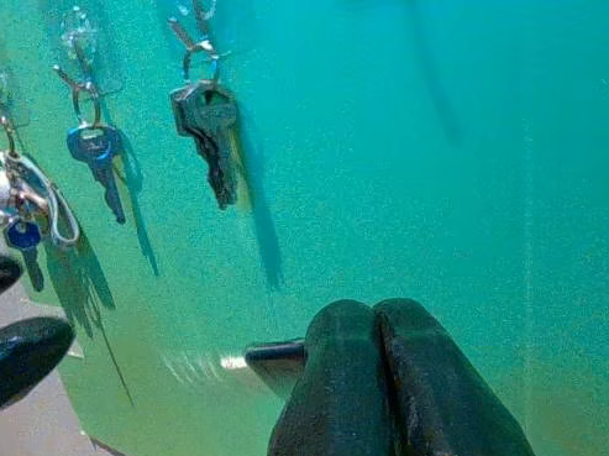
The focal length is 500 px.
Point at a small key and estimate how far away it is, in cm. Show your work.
Pixel: (204, 105)
Endpoints: (190, 84), (237, 178)
Span in pixels = √((237 - 190)² + (178 - 84)²) = 105 px
Real span ≈ 3.7 cm
Depth = focal length × real span / span in pixels = 500 × 3.7 / 105 = 17.6 cm
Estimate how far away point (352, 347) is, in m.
0.079
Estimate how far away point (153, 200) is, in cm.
24.6
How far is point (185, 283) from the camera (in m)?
0.257
